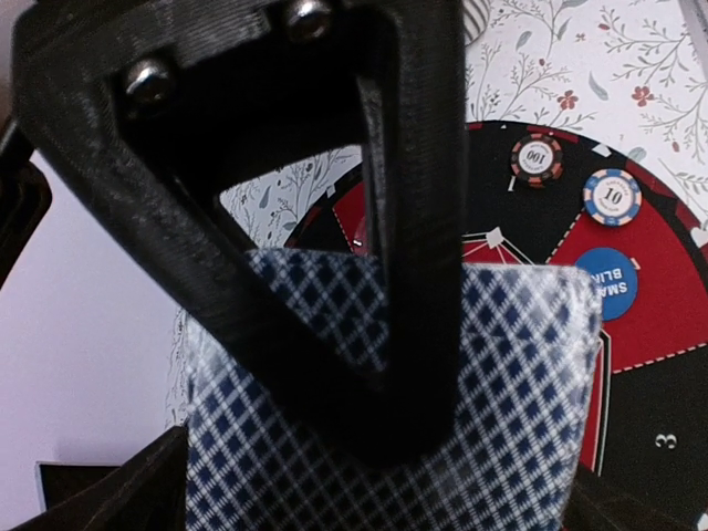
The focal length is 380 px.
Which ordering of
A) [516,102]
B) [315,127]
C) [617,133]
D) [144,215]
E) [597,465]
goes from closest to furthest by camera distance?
[144,215], [315,127], [597,465], [617,133], [516,102]

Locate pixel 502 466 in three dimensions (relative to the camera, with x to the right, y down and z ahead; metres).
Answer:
(0.024, 0.033, 0.051)

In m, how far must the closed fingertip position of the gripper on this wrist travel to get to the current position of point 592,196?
0.222

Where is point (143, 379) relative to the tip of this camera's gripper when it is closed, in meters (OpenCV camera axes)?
(-0.350, 0.148, 0.456)

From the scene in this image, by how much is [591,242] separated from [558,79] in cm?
14.2

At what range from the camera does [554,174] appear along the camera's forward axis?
0.235 m

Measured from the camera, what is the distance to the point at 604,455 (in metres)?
0.184

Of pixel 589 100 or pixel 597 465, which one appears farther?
pixel 589 100

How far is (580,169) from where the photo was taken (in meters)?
0.233

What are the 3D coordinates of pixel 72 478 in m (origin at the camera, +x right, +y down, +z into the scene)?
(-0.389, 0.303, 0.366)

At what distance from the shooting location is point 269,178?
486 mm

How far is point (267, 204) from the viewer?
476 mm

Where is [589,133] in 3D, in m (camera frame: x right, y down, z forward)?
(0.179, -0.096, 0.234)

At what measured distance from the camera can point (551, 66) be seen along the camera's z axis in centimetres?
26.0

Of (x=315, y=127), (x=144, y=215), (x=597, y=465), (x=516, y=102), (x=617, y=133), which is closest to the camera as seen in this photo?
(x=144, y=215)

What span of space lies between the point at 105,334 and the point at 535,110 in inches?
25.04

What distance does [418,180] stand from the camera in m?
0.047

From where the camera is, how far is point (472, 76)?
1.020 feet

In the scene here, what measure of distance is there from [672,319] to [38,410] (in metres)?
0.743

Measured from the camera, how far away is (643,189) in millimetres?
201

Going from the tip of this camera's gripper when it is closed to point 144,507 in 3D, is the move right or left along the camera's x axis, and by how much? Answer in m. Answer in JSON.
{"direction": "left", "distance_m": 0.043}

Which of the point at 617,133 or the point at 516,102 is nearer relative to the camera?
the point at 617,133

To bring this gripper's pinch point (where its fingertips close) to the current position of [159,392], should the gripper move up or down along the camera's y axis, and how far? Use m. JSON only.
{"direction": "down", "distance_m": 0.175}

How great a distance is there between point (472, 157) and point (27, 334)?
0.618m

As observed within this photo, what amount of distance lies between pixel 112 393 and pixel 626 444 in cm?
66.1

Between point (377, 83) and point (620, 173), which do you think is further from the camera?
point (620, 173)

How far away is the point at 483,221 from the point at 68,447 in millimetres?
665
